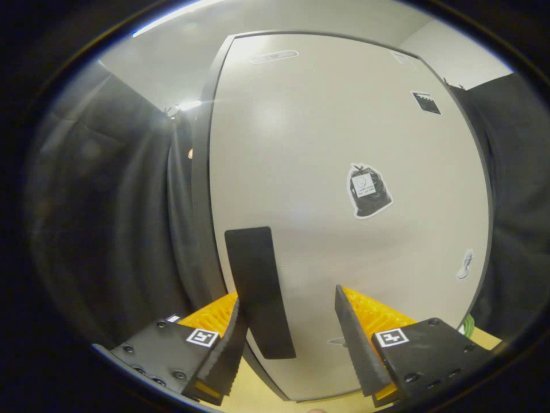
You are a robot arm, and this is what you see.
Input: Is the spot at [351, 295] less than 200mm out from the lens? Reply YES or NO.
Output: YES
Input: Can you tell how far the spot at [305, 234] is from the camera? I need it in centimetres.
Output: Close to 14.2cm.
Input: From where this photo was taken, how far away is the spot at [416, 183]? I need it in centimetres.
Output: Roughly 13.9cm.
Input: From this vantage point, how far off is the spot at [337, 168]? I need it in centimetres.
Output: Depth: 14.5cm.
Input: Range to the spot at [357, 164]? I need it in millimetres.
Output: Around 144mm.
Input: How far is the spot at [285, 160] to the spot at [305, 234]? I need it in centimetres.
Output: Just about 6.9cm.
